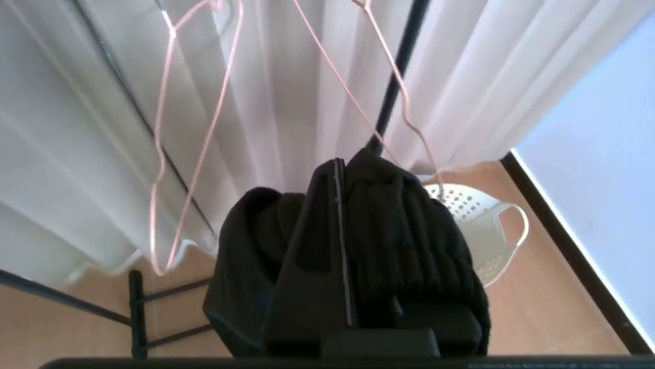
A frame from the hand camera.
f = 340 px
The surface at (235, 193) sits 116.0 cm from the camera.
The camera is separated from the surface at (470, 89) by 104.7 cm.
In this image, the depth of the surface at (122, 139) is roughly 78.2 cm.
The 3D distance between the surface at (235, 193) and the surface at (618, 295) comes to 148.8 cm.
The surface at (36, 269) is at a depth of 114.3 cm.
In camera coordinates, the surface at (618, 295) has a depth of 127.0 cm.
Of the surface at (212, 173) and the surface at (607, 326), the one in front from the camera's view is the surface at (212, 173).
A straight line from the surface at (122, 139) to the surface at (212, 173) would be 26.7 cm long.
